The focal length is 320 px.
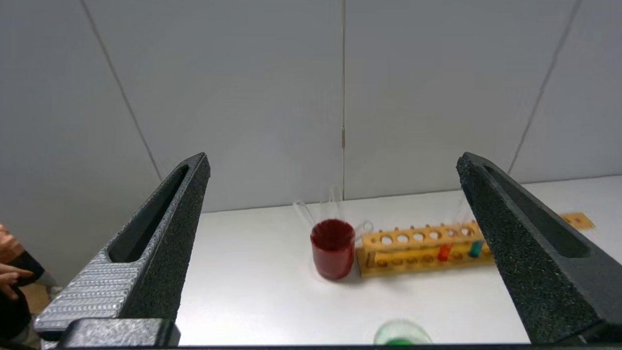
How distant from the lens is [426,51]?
57.6 cm

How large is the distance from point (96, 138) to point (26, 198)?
10.73 inches

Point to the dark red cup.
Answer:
(333, 249)

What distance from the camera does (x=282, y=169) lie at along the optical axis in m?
0.72

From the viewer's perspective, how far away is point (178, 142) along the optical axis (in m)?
0.67

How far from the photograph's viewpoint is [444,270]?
24.04 inches

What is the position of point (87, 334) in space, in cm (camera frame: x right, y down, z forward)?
(-4.1, 2.9, 5.9)

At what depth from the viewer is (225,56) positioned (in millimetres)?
567

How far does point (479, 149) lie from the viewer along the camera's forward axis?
0.71 meters

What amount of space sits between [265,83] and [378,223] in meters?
0.38

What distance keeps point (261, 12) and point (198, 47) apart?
4.92 inches

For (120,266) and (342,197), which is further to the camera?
(342,197)

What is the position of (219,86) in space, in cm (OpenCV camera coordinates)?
(-17.1, -16.5, 60.0)

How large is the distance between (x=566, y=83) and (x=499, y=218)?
28.11 inches

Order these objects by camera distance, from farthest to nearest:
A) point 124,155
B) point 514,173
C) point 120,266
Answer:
point 514,173
point 124,155
point 120,266

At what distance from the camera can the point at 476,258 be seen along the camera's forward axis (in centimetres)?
60.8

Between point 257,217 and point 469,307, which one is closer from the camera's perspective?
point 469,307

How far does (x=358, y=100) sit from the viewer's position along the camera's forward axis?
0.63m
